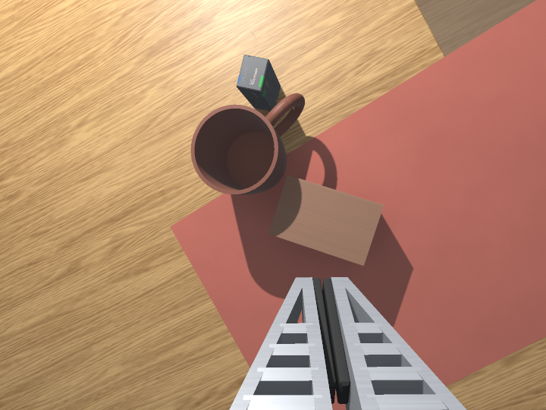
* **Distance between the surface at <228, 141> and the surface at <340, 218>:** 13.7 cm
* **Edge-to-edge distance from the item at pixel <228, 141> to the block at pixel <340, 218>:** 0.8 cm
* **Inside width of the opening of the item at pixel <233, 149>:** 6.5 cm
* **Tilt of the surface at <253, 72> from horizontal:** 0°
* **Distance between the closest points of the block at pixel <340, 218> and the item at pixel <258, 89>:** 7.0 cm
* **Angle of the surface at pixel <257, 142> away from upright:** 90°
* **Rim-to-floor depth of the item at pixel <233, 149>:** 8.8 cm
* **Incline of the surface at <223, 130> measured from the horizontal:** 88°
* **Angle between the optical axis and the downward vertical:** 8°
